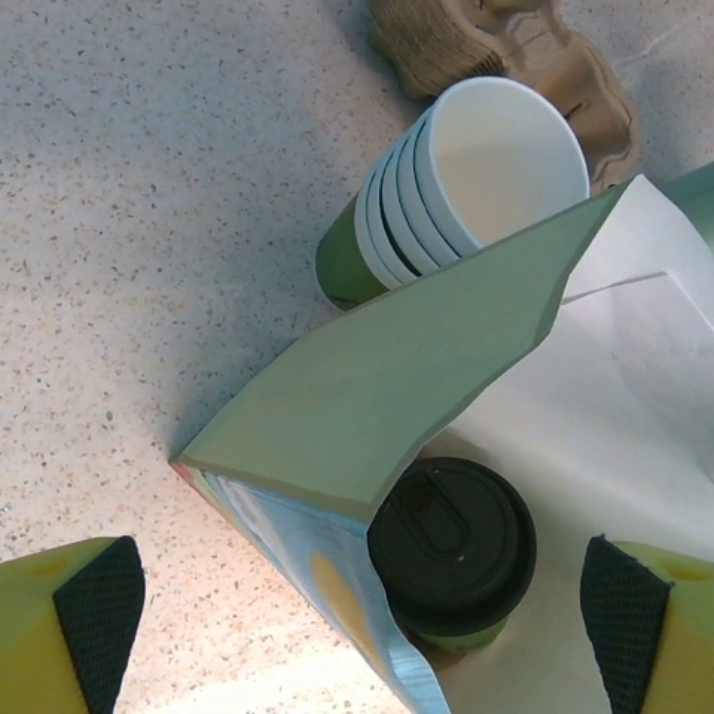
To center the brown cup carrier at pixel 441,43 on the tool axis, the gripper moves 1.9 inches to the right and 3.3 inches up.
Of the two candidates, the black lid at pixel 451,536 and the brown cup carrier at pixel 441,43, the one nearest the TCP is the black lid.
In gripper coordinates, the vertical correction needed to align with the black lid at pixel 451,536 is 5.2 inches down.
